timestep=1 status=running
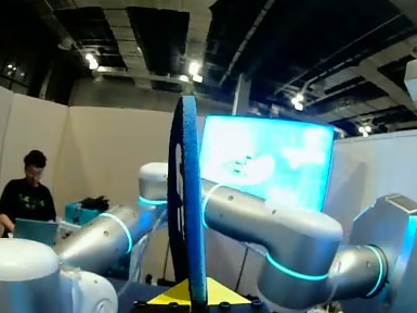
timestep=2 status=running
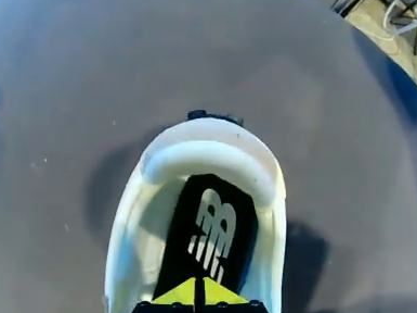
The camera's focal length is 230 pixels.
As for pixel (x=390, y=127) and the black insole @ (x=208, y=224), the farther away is pixel (x=390, y=127).
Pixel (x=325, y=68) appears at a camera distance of 0.21m.
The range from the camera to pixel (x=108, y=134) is 0.18m.
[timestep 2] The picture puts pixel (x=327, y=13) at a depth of 0.22m.
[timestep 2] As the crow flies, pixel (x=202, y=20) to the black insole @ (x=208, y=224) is 0.19m.
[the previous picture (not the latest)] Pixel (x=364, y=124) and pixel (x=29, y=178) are 7.15m apart.
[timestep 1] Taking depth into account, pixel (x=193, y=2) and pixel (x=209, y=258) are 3.92m apart.
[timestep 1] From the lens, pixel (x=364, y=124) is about 5.36m away.
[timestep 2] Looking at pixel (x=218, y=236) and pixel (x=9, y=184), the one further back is pixel (x=9, y=184).
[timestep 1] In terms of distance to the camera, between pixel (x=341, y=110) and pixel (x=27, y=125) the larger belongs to pixel (x=341, y=110).
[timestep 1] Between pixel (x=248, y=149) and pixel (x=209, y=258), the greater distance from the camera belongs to pixel (x=209, y=258).
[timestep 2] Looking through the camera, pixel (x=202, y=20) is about 0.20m away.
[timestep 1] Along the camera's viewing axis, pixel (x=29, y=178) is 1.52m out.
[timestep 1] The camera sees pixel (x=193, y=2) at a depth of 3.34m.
